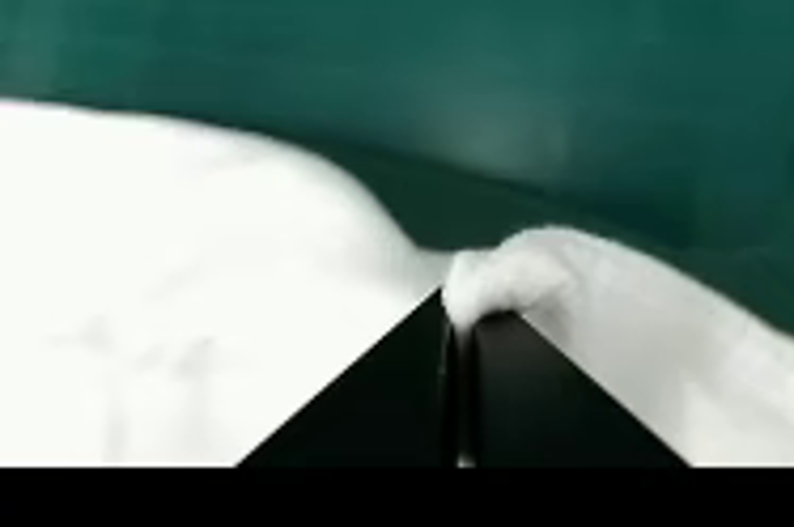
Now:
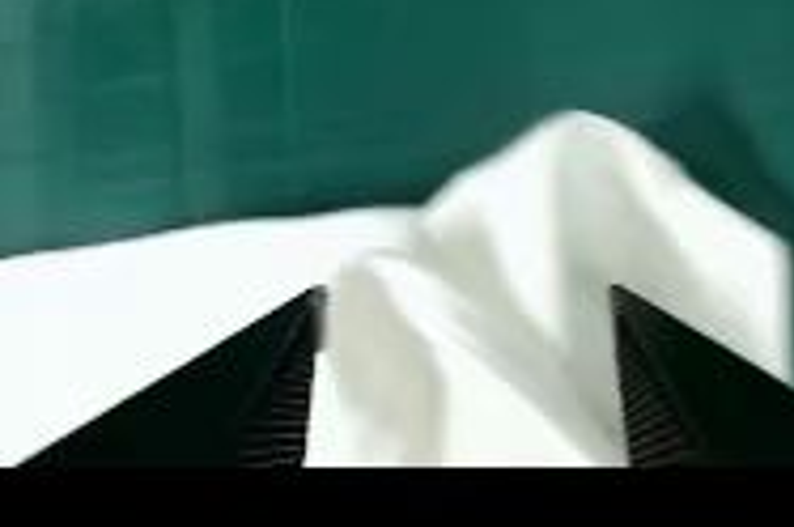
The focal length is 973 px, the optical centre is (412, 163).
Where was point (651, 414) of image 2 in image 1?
on the gripper
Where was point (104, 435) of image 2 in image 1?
on the gripper
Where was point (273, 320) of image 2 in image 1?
on the gripper
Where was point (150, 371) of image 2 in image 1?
[294, 247]
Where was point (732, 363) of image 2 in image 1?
on the gripper
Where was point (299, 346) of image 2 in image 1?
on the gripper
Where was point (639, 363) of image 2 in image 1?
on the gripper
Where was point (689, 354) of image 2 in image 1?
on the gripper
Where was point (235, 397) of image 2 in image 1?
on the gripper
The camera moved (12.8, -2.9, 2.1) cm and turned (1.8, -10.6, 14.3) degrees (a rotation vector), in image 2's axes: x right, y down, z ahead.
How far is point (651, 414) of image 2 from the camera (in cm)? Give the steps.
In image 1: it moves with the camera, so can't triangulate
Depth ≈ 14.0 cm
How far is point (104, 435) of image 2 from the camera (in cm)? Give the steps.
In image 1: it moves with the camera, so can't triangulate
Depth ≈ 11.3 cm
